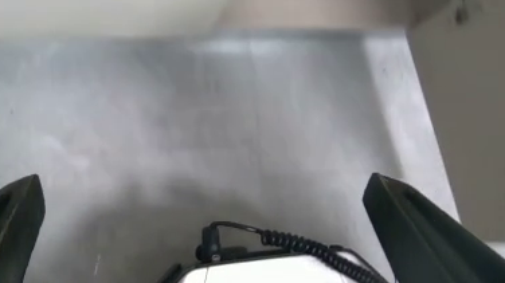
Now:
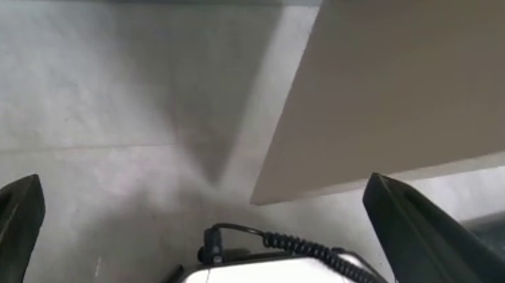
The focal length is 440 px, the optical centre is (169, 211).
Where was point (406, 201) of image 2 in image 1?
on the gripper
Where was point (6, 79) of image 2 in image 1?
[101, 117]
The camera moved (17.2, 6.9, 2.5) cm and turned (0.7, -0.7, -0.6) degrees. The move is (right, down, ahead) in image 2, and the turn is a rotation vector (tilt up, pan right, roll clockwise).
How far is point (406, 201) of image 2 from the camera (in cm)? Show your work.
Same point in image 1: it moves with the camera, so can't triangulate
Estimated depth ≈ 15.7 cm
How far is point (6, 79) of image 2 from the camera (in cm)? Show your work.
Same point in image 1: (101, 117)
Lens distortion: small
Corrected for the turn = (101, 117) rotated by (-0.7, 0.7, 0.6) degrees = (108, 122)
Disparity in x = 108 - 6 = 102 px
Pixels from centre = 108 - 169 = -61 px
Depth = (focal length × move right - pixels from centre × move ahead) / disparity = (440 × 17.2 - (-61) × 2.5) / 102 = (7568 - (-152.5)) / 102 = 7720.5 / 102 = 75.7 cm
